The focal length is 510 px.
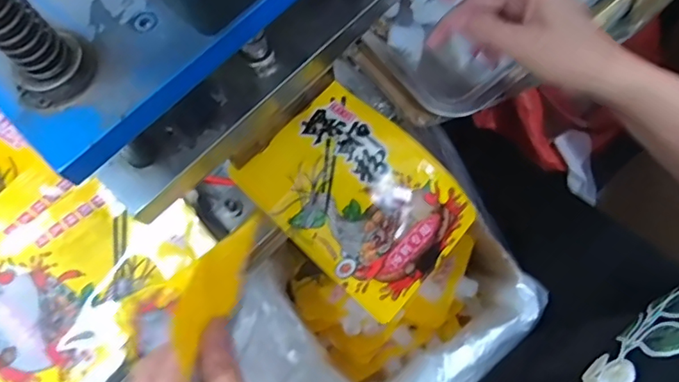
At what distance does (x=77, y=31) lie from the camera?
0.222 metres

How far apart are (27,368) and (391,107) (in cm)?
35.1

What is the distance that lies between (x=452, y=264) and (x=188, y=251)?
0.303 meters

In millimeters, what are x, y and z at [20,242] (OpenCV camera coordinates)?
(-239, 39, 385)

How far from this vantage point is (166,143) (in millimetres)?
296

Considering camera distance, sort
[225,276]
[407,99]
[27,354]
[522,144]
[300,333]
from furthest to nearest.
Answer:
[522,144], [300,333], [407,99], [27,354], [225,276]

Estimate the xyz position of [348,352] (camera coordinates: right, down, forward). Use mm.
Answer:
(10, 181, 570)

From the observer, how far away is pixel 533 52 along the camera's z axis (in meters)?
0.351

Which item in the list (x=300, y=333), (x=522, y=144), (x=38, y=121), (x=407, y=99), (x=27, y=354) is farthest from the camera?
(x=522, y=144)

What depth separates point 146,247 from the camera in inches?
15.53

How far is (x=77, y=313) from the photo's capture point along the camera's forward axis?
37.9cm

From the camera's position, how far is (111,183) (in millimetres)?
288

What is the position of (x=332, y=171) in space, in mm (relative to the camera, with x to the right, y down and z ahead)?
(-5, -15, 384)

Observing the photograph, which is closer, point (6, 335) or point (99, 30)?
point (99, 30)

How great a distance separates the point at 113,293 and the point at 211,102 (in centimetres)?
17.9

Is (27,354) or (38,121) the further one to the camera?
(27,354)

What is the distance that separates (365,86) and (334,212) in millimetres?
142

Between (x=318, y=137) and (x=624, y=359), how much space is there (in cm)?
24.1

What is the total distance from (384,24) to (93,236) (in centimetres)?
30.2

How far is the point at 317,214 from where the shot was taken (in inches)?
14.98

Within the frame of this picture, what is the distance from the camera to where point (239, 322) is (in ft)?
1.721

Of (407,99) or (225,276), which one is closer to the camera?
(225,276)

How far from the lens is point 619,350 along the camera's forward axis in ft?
0.866
